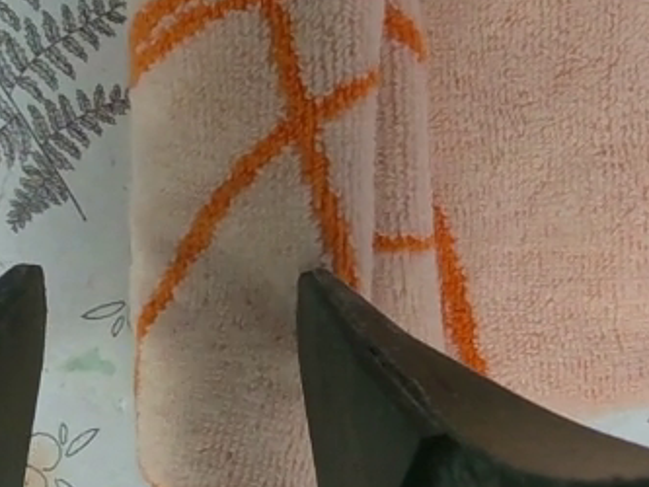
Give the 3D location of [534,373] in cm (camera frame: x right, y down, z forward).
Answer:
(4.3, 2.7, 19.2)

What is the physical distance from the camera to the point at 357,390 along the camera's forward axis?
4.03 inches

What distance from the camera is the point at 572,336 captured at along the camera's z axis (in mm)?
192

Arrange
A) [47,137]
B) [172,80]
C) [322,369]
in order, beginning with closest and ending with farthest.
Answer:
[322,369] → [172,80] → [47,137]

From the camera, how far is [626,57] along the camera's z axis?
18.0 cm

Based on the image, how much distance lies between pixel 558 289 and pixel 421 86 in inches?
2.18

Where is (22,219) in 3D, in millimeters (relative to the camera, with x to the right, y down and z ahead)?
(-68, -5, 182)

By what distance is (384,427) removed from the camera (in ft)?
0.30

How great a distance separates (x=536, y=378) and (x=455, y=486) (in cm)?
12.9

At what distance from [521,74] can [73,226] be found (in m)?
0.10

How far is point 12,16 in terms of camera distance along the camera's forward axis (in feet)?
0.56

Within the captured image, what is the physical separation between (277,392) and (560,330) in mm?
65

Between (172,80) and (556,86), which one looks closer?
(172,80)

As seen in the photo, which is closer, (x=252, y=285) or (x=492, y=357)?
(x=252, y=285)

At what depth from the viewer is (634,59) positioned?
0.593ft

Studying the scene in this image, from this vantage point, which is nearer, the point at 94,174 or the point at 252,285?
the point at 252,285

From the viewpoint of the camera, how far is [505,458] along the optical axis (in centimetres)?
7.3

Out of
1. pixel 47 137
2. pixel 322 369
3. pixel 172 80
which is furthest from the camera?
pixel 47 137

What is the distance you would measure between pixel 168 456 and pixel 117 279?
1.75 inches

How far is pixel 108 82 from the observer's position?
0.18 metres

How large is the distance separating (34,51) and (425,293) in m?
0.10

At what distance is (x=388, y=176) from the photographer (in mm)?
163

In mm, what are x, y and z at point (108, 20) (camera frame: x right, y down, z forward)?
(-47, -48, 175)
